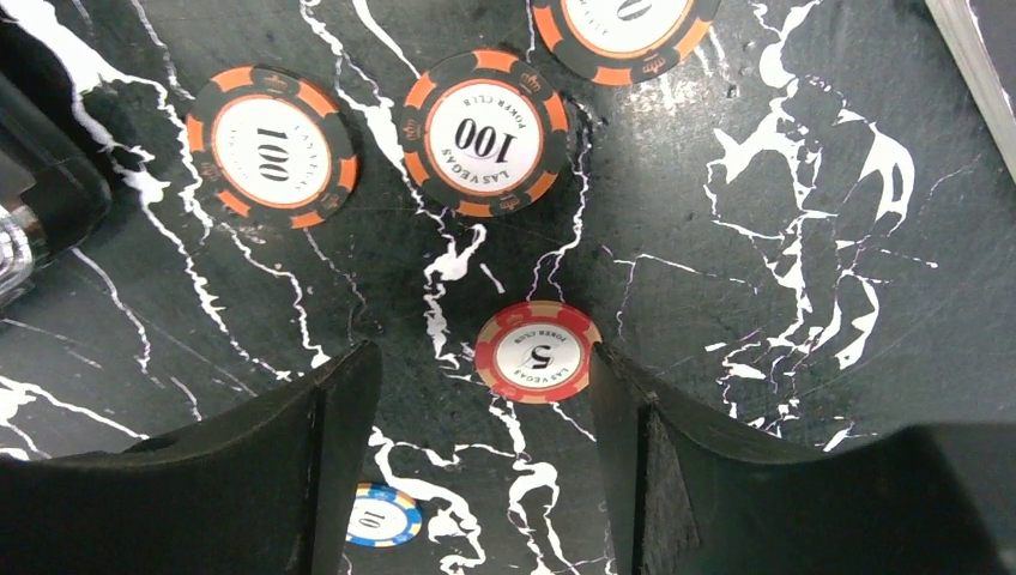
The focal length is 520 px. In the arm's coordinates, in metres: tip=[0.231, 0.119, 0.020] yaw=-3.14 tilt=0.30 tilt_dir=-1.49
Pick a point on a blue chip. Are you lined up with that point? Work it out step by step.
Blue chip: at (386, 518)
Where the gripper would land: (483, 335)
Offset right in the picture ≈ -0.042 m
Offset up in the picture ≈ -0.094 m
Picture right, in the arm's axes = (cos(yaw), sin(yaw)) = (cos(-3.14), sin(-3.14)) = (-1.000, -0.002)
Picture up, in the arm's axes = (-sin(yaw), cos(yaw)) = (0.002, -1.000)
Move = offset right × picture right + offset up × picture up = -0.042 × (-1.000, -0.002) + (-0.094) × (0.002, -1.000) = (0.042, 0.094) m
Goal = tip + move = (0.231, 0.119) + (0.042, 0.094) = (0.273, 0.213) m
Length of the move = √(0.042² + 0.094²) = 0.103 m
Lined up (within 0.02 m)? 0.103 ≥ 0.02, so no
